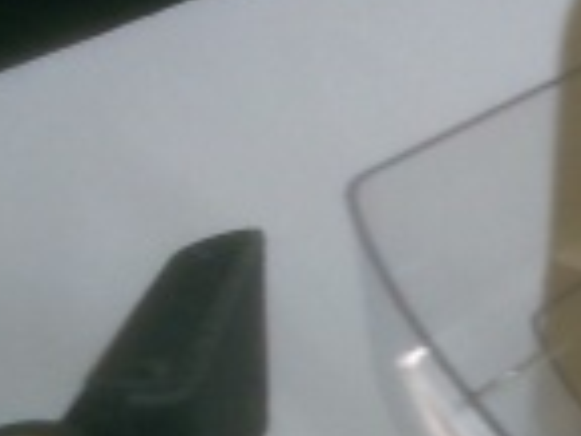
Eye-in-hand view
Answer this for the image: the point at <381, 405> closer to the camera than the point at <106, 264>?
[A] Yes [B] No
[A] Yes
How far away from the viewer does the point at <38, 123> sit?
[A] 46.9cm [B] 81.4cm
[A] 46.9cm
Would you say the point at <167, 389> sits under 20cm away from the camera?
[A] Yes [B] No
[A] Yes
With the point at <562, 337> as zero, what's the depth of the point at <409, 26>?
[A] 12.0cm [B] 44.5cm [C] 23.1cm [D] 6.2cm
[C] 23.1cm
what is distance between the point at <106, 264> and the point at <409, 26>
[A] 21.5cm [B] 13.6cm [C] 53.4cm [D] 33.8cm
[A] 21.5cm
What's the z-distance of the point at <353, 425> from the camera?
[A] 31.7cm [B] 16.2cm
[A] 31.7cm
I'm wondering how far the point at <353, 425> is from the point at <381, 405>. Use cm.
1.3cm
